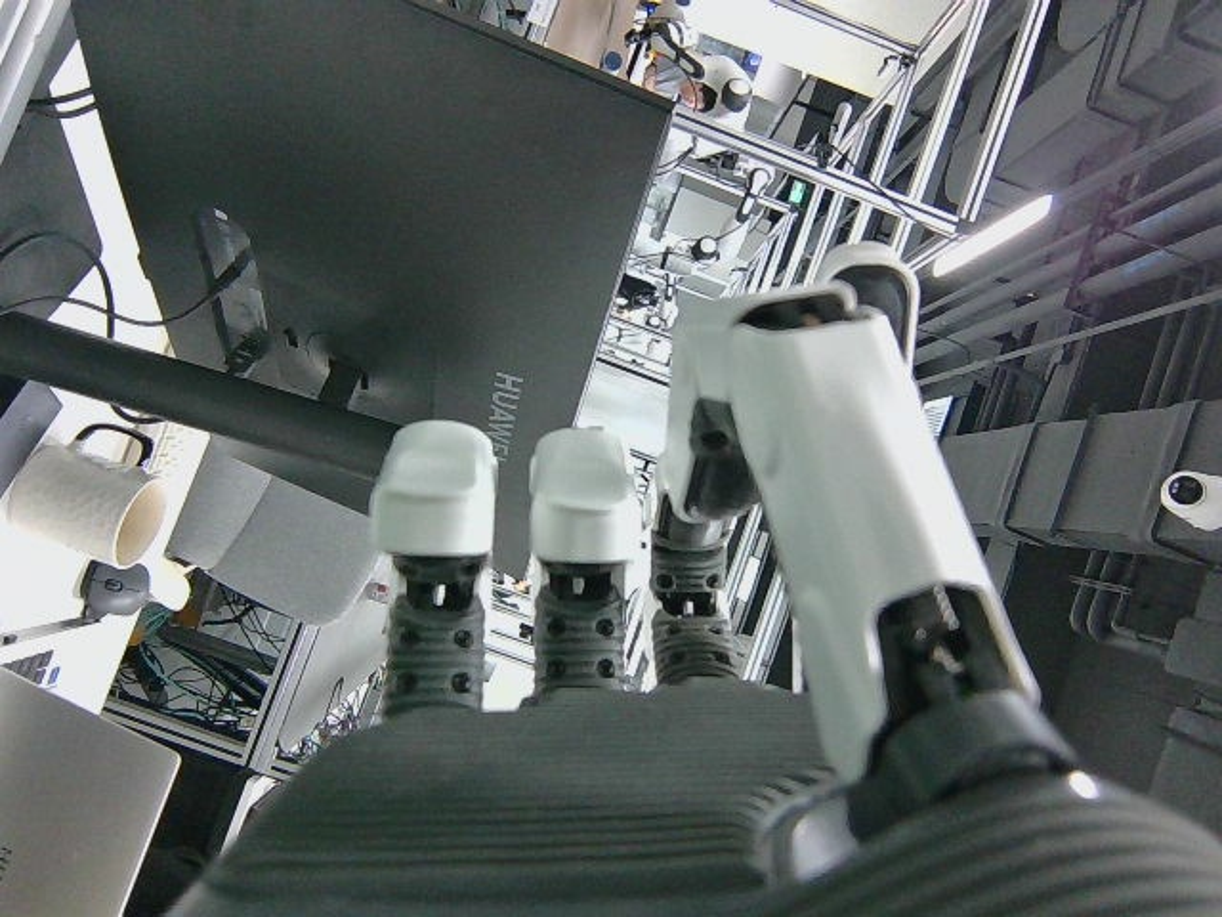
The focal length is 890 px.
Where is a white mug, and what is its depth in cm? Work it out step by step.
Pixel: (73, 497)
Opposite edges: (29, 460), (164, 514)
Span in pixels = √((164 − 29)² + (514 − 460)²) = 145 px
Actual span ≈ 11.8 cm
Distance from the camera = focal length × actual span / span in pixels = 890 × 11.8 / 145 = 72.4 cm
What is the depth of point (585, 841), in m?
0.091
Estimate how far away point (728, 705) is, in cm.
11.5
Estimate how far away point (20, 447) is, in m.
0.682
